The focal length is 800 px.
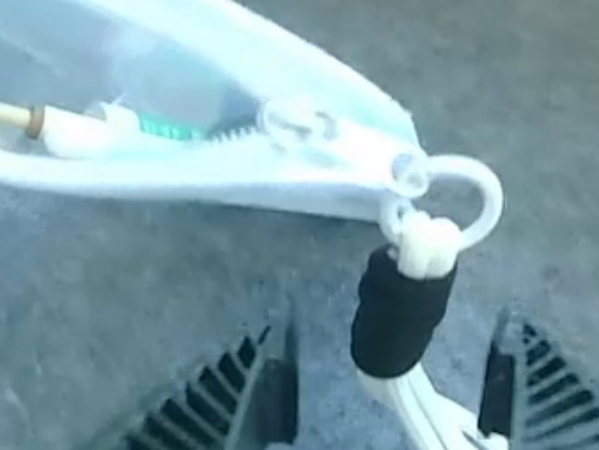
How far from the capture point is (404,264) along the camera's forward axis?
0.476ft

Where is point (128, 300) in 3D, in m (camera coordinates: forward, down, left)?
(0.308, 0.028, 0.064)

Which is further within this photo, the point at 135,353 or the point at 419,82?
the point at 419,82

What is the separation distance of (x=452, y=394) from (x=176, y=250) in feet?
0.403

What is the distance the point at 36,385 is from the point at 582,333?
19.5cm

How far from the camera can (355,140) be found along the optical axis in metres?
0.135

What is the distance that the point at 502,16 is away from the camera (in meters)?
0.445

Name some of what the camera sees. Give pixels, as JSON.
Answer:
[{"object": "pouch", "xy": [121, 98]}]

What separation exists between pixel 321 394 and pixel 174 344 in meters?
0.057

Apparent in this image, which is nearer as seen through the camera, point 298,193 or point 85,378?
point 298,193

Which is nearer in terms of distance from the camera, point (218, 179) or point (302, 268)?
point (218, 179)

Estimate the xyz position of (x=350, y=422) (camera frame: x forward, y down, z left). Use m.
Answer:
(0.271, 0.066, -0.017)

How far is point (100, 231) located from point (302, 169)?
0.214 metres

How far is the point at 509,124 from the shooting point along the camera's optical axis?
0.378m

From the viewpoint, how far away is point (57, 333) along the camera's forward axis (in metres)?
0.298

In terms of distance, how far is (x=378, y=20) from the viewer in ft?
1.447

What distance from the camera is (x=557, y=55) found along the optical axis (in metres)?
0.418

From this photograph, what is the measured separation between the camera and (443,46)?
424mm
